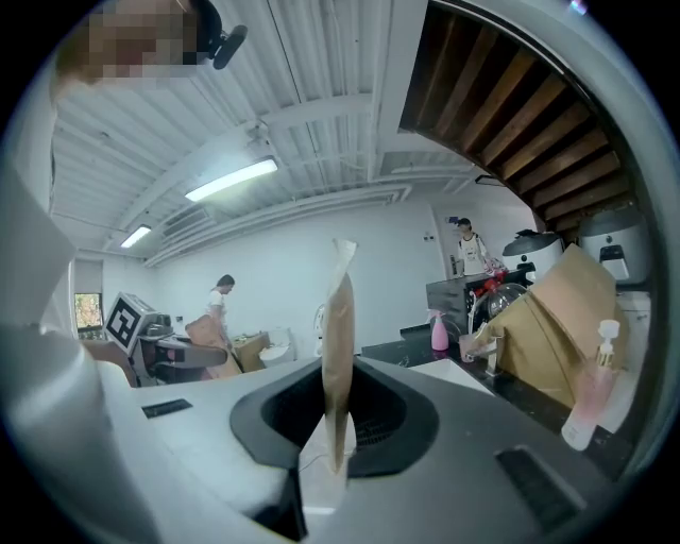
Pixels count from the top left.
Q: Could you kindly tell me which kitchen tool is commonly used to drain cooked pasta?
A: A colander
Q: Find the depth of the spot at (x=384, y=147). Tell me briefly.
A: Maybe 1.5m.
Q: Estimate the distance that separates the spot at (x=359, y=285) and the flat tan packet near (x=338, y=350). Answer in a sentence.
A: They're about 2.5m apart.
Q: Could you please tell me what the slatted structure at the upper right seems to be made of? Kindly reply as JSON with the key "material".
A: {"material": "wood"}
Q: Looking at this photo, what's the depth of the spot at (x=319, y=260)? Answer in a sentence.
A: That's 2.6m.
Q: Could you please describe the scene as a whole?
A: This is a wide fisheye view of a bright indoor room with white walls, a white ceiling and strip lights. A tan, paper-like item stands upright in the centre foreground, and a counter on the right holds bottles and other items. Two people are standing in the background.
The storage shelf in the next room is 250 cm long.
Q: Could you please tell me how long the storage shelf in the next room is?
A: The storage shelf is 250 cm long.
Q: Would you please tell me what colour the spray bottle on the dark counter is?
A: The spray bottle is pink.
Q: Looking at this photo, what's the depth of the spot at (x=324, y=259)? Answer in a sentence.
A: I'd say 2.6m.
